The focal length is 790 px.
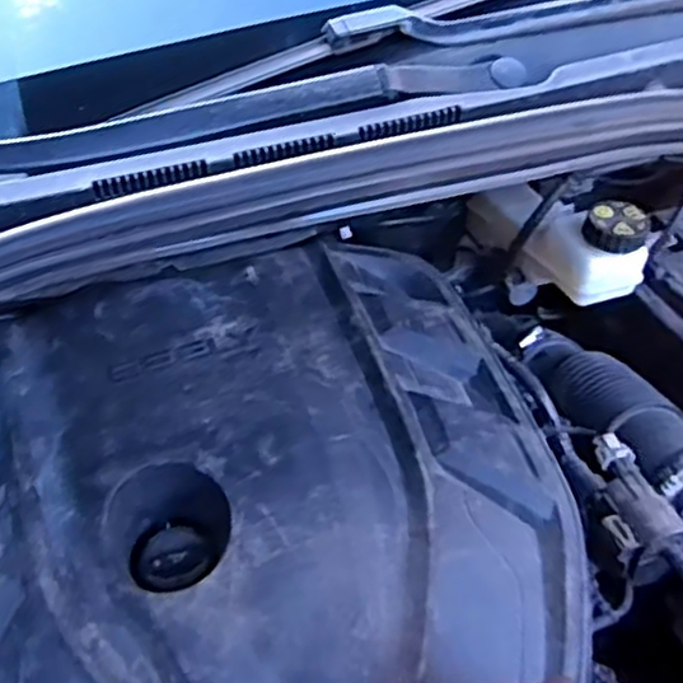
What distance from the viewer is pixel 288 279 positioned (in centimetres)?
73.3

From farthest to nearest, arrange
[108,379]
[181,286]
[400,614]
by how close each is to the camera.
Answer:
[181,286] > [108,379] > [400,614]

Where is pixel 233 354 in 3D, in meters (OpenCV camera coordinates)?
(-0.093, 0.010, 0.653)

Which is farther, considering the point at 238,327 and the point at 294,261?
the point at 294,261

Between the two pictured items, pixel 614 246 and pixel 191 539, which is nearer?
pixel 191 539

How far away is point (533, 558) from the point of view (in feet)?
1.973

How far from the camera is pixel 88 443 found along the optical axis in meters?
0.594

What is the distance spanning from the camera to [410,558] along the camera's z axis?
579 millimetres

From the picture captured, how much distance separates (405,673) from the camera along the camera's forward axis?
0.539 meters

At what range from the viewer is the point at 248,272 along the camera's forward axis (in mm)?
712

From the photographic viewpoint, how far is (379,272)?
0.750m

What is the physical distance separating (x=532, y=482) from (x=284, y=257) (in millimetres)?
293

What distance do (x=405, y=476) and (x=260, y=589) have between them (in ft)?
0.467

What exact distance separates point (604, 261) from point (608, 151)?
97mm

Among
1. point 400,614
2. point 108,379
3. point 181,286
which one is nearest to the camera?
point 400,614

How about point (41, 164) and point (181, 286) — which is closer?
point (41, 164)

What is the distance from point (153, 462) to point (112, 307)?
0.167m

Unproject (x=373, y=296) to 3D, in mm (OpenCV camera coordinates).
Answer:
(23, -41, 719)

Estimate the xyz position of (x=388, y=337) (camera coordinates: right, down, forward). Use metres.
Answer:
(0.035, -0.005, 0.694)

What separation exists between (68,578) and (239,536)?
123mm

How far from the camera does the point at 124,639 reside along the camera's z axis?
20.89 inches

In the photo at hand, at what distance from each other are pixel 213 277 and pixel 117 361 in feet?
0.401

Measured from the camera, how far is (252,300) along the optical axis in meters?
0.692
